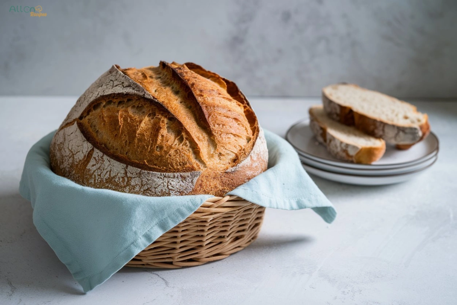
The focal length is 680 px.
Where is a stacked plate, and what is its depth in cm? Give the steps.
Pixel: (362, 172)
Endpoints: (285, 138), (431, 165)
Size in pixels = √((431 - 285)² + (165 - 138)²) = 148 px
Physical size ≈ 19.9 cm
Depth = focal length · physical size / size in pixels = 680 · 19.9 / 148 = 91.4 cm
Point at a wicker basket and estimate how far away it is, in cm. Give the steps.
Pixel: (205, 235)
Endpoints: (127, 265), (264, 209)
Size in pixels = √((264 - 127)² + (265 - 209)²) = 148 px
Physical size ≈ 15.2 cm
Depth = focal length · physical size / size in pixels = 680 · 15.2 / 148 = 69.8 cm
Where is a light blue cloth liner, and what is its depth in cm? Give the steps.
Pixel: (142, 217)
Endpoints: (35, 224), (316, 187)
Size in pixels = √((316 - 35)² + (224 - 187)²) = 283 px
Physical size ≈ 27.9 cm
Depth = focal length · physical size / size in pixels = 680 · 27.9 / 283 = 67.0 cm
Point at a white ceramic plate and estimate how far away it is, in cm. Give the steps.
Pixel: (385, 162)
Endpoints: (285, 138), (436, 153)
Size in pixels = √((436 - 285)² + (153 - 138)²) = 152 px
Physical size ≈ 22.1 cm
Depth = focal length · physical size / size in pixels = 680 · 22.1 / 152 = 98.9 cm
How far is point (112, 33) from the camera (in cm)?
128.7
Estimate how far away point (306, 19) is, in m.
1.321
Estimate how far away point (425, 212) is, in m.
0.857
